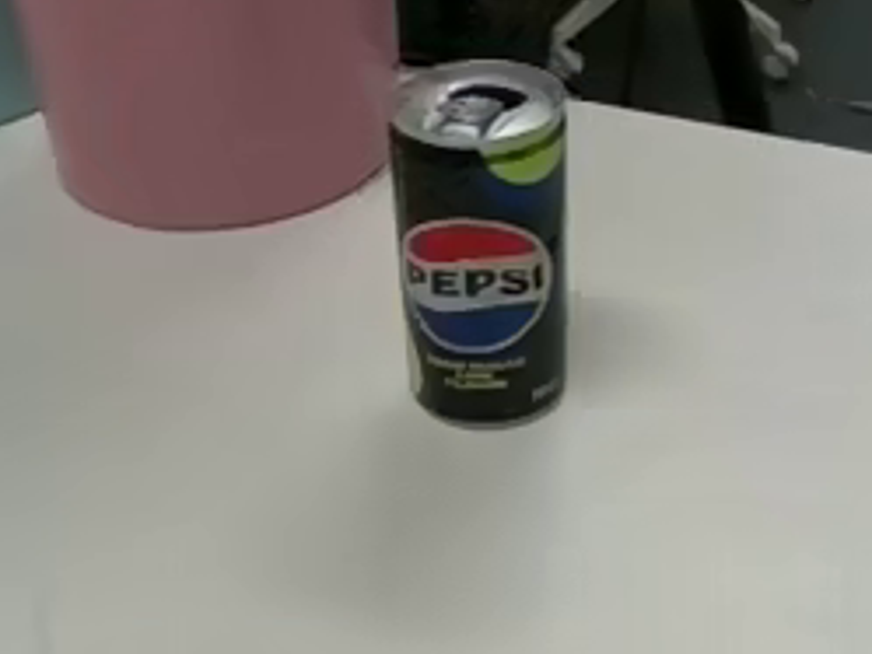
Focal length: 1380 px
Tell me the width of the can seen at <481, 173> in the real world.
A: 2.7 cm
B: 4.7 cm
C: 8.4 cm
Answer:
B
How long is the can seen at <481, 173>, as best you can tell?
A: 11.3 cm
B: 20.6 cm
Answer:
A
